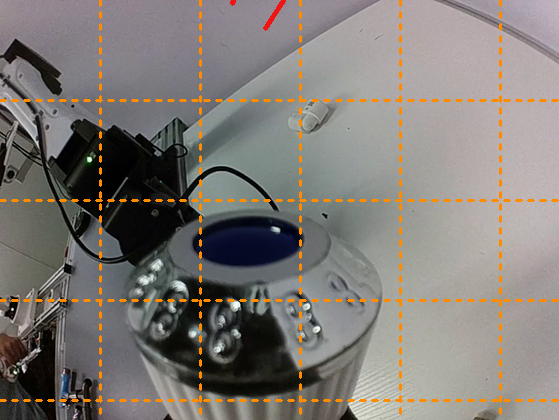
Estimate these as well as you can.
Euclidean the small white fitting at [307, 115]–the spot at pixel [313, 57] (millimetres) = 233
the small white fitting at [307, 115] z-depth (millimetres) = 479
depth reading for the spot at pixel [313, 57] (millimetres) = 615
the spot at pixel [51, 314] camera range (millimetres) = 703
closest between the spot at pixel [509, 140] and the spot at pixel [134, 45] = spot at pixel [509, 140]
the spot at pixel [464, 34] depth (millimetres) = 419
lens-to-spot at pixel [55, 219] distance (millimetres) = 1326
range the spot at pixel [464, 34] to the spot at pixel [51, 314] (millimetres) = 1243
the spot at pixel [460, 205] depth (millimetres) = 310
